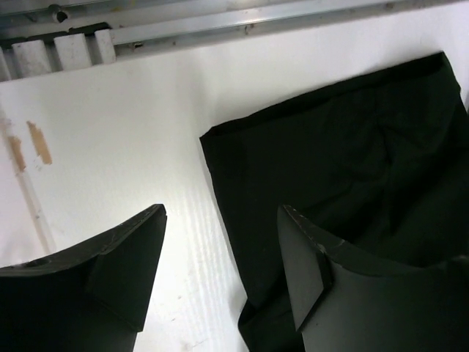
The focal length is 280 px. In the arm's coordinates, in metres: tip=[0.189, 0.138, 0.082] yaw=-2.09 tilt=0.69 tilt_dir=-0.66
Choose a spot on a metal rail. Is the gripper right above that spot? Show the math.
Metal rail: at (220, 26)
Where the gripper would land: (215, 177)
Offset right in the picture: about 0.006 m
Offset up in the picture: about 0.113 m
Picture right, in the arm's axes = (cos(yaw), sin(yaw)) = (cos(-2.09), sin(-2.09)) = (-0.496, -0.868)
Picture up, in the arm's axes = (-sin(yaw), cos(yaw)) = (0.868, -0.496)
Move = offset right * picture right + offset up * picture up = 0.006 * (-0.496, -0.868) + 0.113 * (0.868, -0.496) = (0.095, -0.061) m
Goal = tip + move = (0.189, 0.138) + (0.095, -0.061) = (0.284, 0.077) m
Length of the move = sqrt(0.095^2 + (-0.061)^2) = 0.113 m
Lined up (within 0.02 m)? 0.113 >= 0.02, so no
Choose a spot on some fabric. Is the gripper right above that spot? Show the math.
Fabric: at (330, 161)
Where the gripper would land: (215, 177)
Offset right in the picture: about 0.092 m
Offset up in the picture: about 0.010 m
Picture right, in the arm's axes = (cos(yaw), sin(yaw)) = (cos(-2.09), sin(-2.09)) = (-0.496, -0.868)
Picture up, in the arm's axes = (-sin(yaw), cos(yaw)) = (0.868, -0.496)
Move = offset right * picture right + offset up * picture up = 0.092 * (-0.496, -0.868) + 0.010 * (0.868, -0.496) = (-0.037, -0.085) m
Goal = tip + move = (0.189, 0.138) + (-0.037, -0.085) = (0.152, 0.053) m
Length of the move = sqrt((-0.037)^2 + (-0.085)^2) = 0.093 m
Lined up (within 0.02 m)? 0.093 >= 0.02, so no
